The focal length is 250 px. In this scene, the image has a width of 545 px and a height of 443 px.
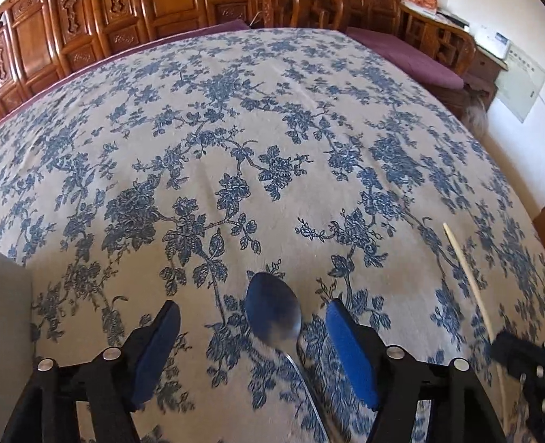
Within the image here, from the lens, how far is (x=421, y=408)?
0.329 ft

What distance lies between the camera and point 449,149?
0.760 feet

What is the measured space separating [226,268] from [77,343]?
0.117 meters

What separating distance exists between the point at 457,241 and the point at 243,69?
0.326 metres

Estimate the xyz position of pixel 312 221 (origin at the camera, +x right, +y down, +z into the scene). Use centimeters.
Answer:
(2.7, 0.0, 16.8)

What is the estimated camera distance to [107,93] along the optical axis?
0.285 m

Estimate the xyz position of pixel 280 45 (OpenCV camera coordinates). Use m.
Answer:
(0.021, -0.318, 0.368)

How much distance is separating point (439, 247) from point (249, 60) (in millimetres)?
345

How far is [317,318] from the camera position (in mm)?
134

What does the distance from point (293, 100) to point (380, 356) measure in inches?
10.03

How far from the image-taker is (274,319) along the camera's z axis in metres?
0.127

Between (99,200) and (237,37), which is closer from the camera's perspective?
(99,200)

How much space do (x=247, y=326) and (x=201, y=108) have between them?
0.218 m

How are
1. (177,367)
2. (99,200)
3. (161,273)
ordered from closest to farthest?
1. (177,367)
2. (161,273)
3. (99,200)

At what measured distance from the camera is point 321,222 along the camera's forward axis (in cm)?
16.8

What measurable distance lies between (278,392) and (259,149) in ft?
0.588

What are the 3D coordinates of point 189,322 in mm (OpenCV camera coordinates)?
(-47, 57, 129)

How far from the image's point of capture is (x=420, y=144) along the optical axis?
8.98 inches

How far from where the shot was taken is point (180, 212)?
6.64 inches

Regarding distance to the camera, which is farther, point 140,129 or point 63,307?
point 140,129

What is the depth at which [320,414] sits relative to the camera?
103mm

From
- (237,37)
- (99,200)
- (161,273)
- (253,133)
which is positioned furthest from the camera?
(237,37)

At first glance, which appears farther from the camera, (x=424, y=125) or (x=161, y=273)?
(x=424, y=125)
